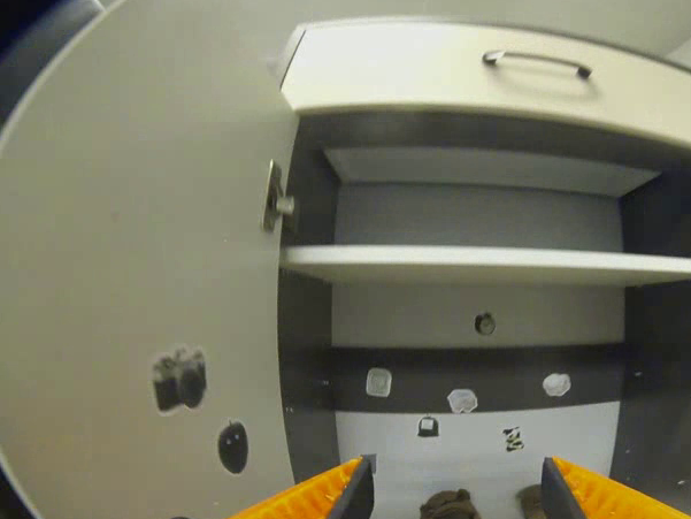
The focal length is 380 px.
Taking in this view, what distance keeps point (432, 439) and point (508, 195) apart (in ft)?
1.506

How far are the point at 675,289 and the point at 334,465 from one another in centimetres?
57.5

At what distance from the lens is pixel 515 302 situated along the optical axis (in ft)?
1.662

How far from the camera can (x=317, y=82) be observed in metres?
0.323

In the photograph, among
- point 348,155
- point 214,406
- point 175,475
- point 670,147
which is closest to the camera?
point 175,475

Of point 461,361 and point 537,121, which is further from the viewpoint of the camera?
point 461,361

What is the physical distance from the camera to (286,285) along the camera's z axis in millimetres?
370

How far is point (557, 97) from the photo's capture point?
272 mm

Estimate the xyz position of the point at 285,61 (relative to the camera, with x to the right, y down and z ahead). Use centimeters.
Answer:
(-8.0, -23.3, 33.5)

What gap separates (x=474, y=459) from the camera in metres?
0.481

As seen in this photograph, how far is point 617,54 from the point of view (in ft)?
0.886

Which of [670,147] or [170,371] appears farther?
[670,147]

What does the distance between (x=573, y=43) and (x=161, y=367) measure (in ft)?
1.559

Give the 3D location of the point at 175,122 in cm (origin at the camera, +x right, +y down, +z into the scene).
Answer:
(-9.5, -8.2, 16.8)

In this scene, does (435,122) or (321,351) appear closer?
(435,122)

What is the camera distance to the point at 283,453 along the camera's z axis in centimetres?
27.9

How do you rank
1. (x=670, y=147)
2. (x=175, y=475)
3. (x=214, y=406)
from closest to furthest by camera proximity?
1. (x=175, y=475)
2. (x=214, y=406)
3. (x=670, y=147)

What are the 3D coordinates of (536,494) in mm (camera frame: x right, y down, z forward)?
(271, 418, 405)

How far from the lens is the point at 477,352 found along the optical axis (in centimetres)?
50.7

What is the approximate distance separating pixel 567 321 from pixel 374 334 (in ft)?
0.998

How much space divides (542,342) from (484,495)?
322 millimetres

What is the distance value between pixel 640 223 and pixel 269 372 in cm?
54.8

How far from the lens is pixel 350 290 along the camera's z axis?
561 millimetres
